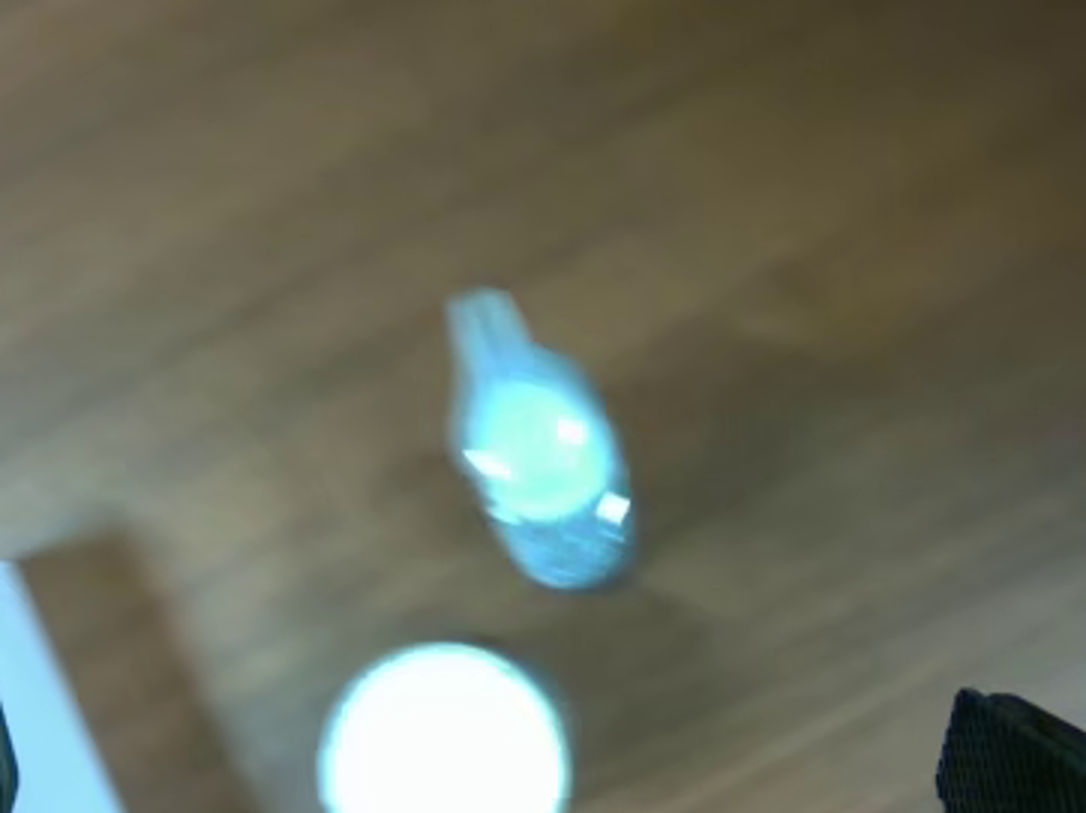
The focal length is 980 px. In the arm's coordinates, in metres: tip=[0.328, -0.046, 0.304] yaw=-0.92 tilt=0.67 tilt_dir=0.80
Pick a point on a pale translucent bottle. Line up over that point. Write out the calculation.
Pale translucent bottle: pixel (532, 436)
Going straight down, the gripper lands at: (595, 637)
Gap right in the image ≈ -0.010 m
Gap up in the image ≈ 0.056 m
Image right, in the arm's axes = (cos(yaw), sin(yaw)) = (cos(-0.92), sin(-0.92)) = (0.606, -0.796)
Image up, in the arm's axes = (-sin(yaw), cos(yaw)) = (0.796, 0.606)
Move = gap right · image right + gap up · image up = -0.010 · (0.606, -0.796) + 0.056 · (0.796, 0.606) = (0.039, 0.042) m
New position = tip + move = (0.328, -0.046) + (0.039, 0.042) = (0.367, -0.004) m
Distance to move = √(0.039² + 0.042²) = 0.057 m
Lined up before moving (within 0.02 m)? 0.057 ≥ 0.02, so no
